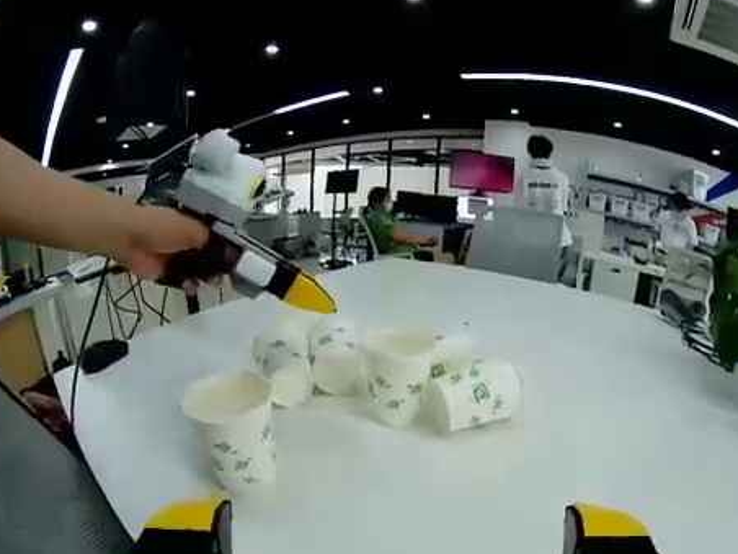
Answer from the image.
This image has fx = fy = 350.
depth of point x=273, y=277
1.0 feet.

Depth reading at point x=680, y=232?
8.5 feet.

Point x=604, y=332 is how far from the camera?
2.0 feet.

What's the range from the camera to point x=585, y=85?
10.4 feet.

